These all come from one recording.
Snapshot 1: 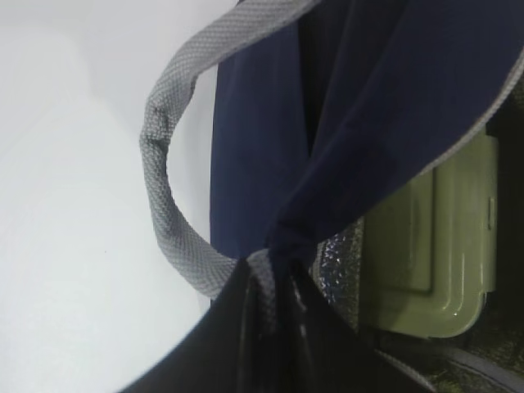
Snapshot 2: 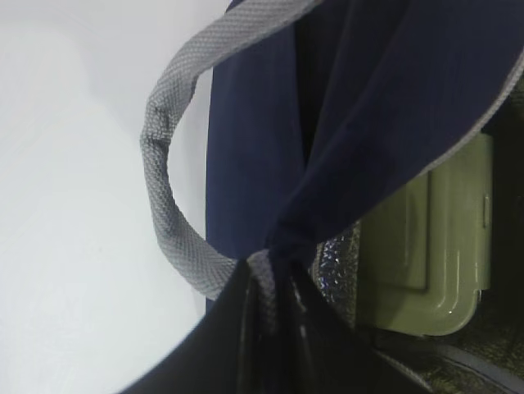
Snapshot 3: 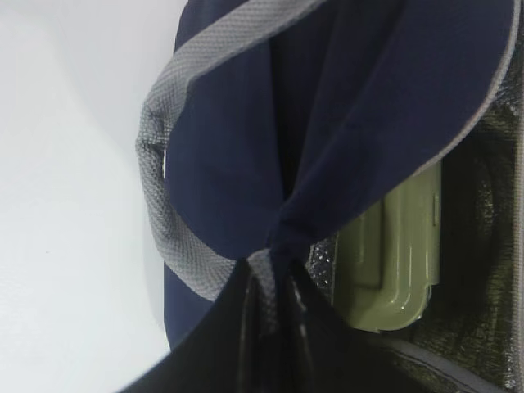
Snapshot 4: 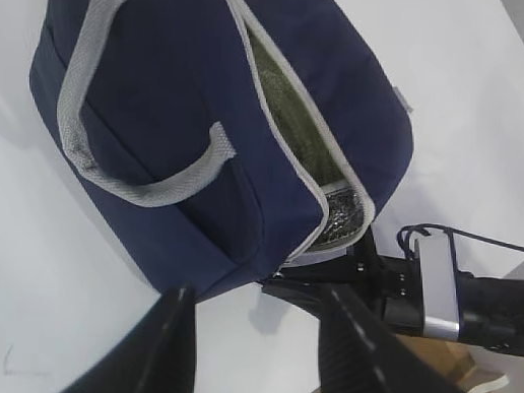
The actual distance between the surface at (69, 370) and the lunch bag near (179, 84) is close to 24.0 cm.
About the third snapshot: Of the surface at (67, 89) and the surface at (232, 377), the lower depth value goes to the surface at (232, 377).
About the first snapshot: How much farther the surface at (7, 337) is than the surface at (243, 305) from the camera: 14.9 cm.
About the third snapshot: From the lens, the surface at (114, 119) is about 25.5 cm away.
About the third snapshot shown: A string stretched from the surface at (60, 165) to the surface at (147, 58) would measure 8.7 cm.
